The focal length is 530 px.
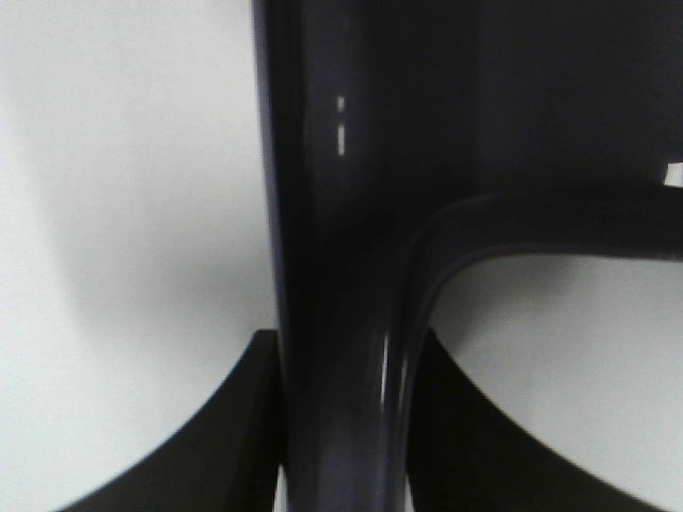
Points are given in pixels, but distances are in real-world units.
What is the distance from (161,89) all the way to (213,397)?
64 millimetres

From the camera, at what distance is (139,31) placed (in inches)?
4.19

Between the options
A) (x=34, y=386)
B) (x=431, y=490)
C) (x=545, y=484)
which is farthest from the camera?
(x=34, y=386)

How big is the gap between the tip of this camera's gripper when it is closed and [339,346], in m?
0.006

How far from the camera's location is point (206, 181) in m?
0.117

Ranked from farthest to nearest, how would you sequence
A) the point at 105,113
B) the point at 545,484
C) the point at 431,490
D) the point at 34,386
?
the point at 34,386 > the point at 105,113 > the point at 431,490 > the point at 545,484

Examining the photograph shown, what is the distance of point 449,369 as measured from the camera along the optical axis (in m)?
0.098

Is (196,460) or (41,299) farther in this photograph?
(41,299)

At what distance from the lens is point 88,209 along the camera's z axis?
0.123 m

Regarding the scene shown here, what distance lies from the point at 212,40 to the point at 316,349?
0.232 ft

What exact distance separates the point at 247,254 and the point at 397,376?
0.044m

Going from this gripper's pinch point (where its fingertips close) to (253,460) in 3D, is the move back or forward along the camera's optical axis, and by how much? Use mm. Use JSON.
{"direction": "back", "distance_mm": 42}

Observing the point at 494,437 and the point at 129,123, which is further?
the point at 129,123

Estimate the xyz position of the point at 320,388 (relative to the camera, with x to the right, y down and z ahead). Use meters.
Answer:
(-0.004, 0.037, 0.125)

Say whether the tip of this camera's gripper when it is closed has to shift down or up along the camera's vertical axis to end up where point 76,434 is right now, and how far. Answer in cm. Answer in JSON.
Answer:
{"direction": "down", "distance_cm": 2.6}

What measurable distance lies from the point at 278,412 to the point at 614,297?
78 millimetres

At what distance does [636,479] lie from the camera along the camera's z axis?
13.7cm

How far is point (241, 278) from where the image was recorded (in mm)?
123

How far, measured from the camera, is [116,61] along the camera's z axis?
0.109 metres

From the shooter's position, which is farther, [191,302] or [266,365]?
[191,302]

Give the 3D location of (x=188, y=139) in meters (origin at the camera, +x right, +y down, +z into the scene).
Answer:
(-0.033, -0.020, 0.114)

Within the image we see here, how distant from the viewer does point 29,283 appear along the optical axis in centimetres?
13.2

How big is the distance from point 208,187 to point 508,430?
0.077m

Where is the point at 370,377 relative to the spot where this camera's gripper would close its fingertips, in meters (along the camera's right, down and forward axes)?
(0.007, 0.002, 0.002)

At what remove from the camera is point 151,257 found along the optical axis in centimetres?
12.5

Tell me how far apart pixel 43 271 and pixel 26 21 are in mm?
58

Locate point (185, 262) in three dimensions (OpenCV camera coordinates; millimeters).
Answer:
(-36, 7, 124)
